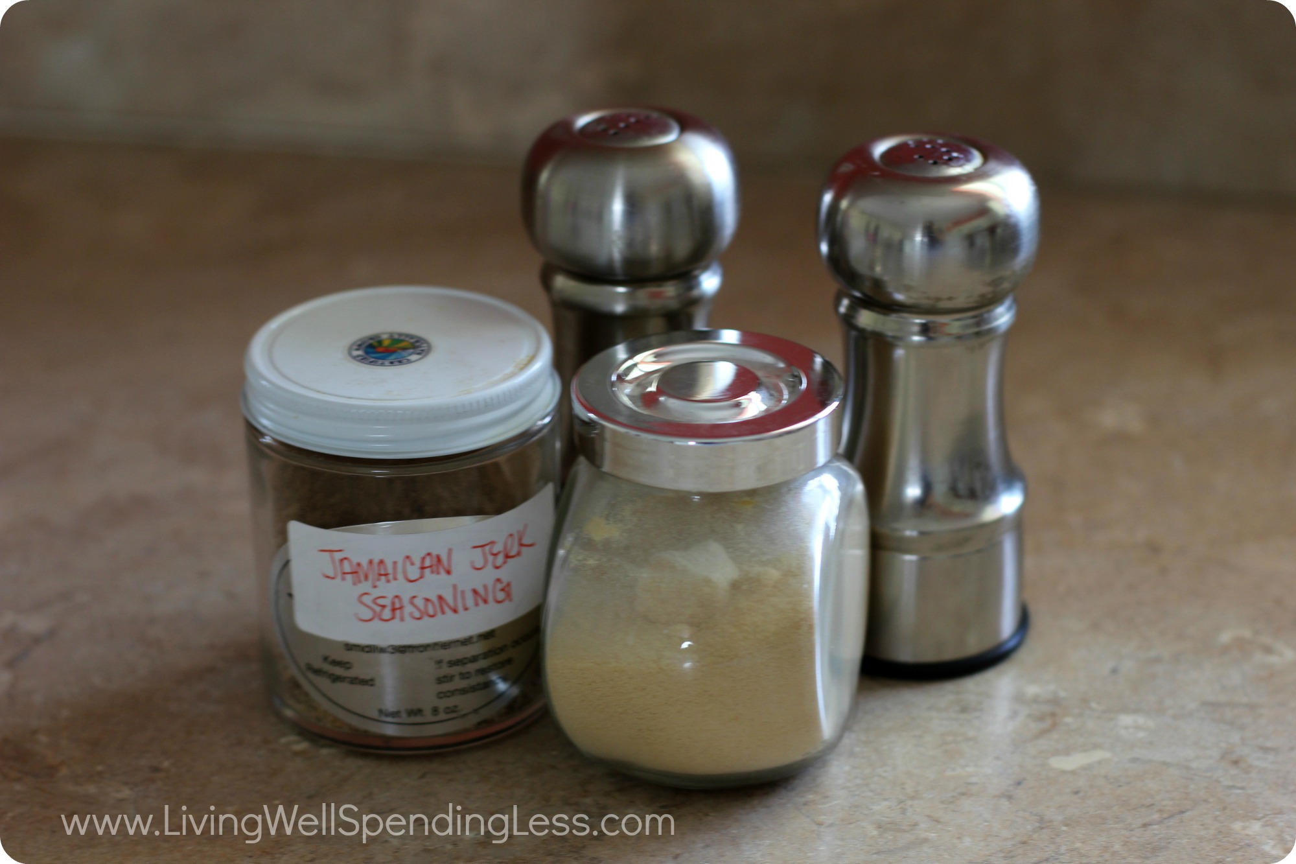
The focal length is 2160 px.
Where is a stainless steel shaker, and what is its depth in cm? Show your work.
Pixel: (932, 388)
Endpoints: (920, 135), (943, 676)
Span in the image = √((943 − 920)² + (676 − 135)²) = 541 px
Real span ≈ 13.4 cm
Depth = focal length × real span ÷ span in the image = 2160 × 13.4 ÷ 541 = 53.5 cm
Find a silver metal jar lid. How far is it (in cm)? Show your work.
Pixel: (706, 410)
Endpoints: (574, 410), (836, 410)
Span in the image = 836 − 574 = 262 px
Real span ≈ 5.9 cm
Depth = focal length × real span ÷ span in the image = 2160 × 5.9 ÷ 262 = 48.6 cm
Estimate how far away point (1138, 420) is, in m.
0.71
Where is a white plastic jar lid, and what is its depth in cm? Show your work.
Pixel: (398, 374)
Endpoints: (247, 379), (551, 369)
Span in the image = √((551 − 247)² + (379 − 369)²) = 304 px
Real span ≈ 7.2 cm
Depth = focal length × real span ÷ span in the image = 2160 × 7.2 ÷ 304 = 51.2 cm
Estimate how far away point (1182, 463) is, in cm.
67.7
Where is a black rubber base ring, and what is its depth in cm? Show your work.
Pixel: (948, 664)
Endpoints: (860, 673), (1025, 640)
Span in the image = √((1025 − 860)² + (673 − 640)²) = 168 px
Real span ≈ 4.4 cm
Depth = focal length × real span ÷ span in the image = 2160 × 4.4 ÷ 168 = 56.6 cm
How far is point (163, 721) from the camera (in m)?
0.55
